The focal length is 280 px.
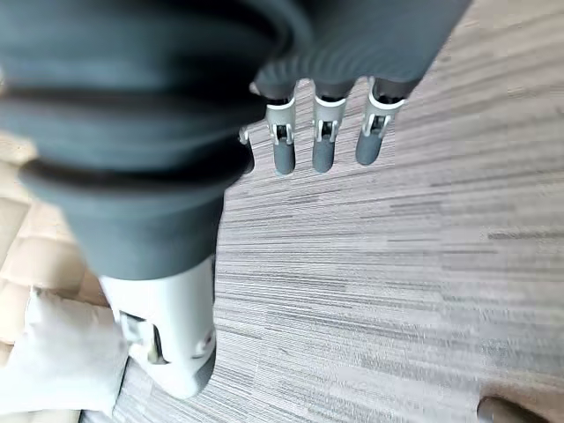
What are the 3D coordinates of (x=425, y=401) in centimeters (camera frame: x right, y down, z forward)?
(28.8, 32.5, 51.4)

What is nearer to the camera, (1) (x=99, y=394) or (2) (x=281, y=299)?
(2) (x=281, y=299)

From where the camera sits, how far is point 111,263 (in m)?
0.068

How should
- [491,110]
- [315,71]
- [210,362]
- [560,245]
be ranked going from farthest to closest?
[491,110], [560,245], [210,362], [315,71]

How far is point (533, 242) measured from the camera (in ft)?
1.593

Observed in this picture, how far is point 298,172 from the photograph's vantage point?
88.7cm

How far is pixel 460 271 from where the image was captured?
0.539 meters

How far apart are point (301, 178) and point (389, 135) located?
0.271m

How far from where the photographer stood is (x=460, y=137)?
0.615m

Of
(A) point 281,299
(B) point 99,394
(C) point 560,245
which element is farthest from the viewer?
(B) point 99,394

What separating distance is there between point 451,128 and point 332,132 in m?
0.632

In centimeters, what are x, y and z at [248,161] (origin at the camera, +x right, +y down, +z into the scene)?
(-0.6, -1.8, 8.0)

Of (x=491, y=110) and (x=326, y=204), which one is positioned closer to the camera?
(x=491, y=110)

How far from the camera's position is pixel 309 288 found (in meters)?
0.733

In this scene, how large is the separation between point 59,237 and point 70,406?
604mm

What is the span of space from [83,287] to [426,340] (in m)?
1.194

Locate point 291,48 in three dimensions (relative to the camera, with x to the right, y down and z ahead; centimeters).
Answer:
(0.5, -4.1, 6.4)

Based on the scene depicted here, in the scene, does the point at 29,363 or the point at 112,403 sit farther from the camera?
the point at 112,403

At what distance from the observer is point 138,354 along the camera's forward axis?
11.1 cm

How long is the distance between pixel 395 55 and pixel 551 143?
67.4 centimetres

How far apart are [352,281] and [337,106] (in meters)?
0.595

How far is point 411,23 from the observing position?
60 millimetres

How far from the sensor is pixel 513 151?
0.547 meters
